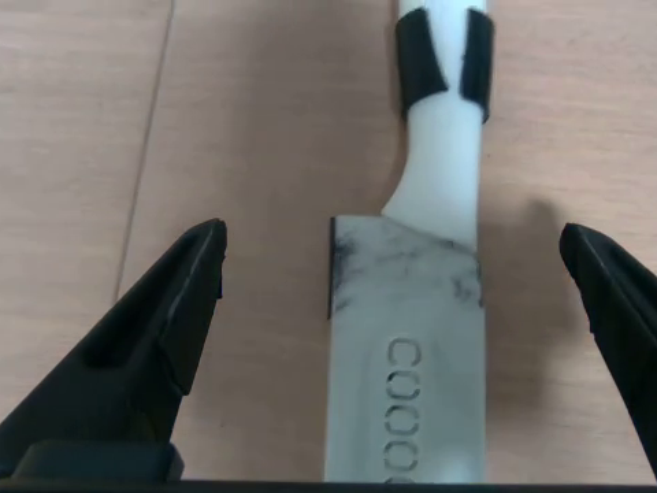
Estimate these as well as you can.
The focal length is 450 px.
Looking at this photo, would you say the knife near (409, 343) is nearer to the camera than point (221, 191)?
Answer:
Yes
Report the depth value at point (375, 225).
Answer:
138 millimetres
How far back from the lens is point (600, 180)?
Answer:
162 millimetres
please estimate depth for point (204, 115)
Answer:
176 millimetres
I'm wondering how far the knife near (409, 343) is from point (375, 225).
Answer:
37 millimetres
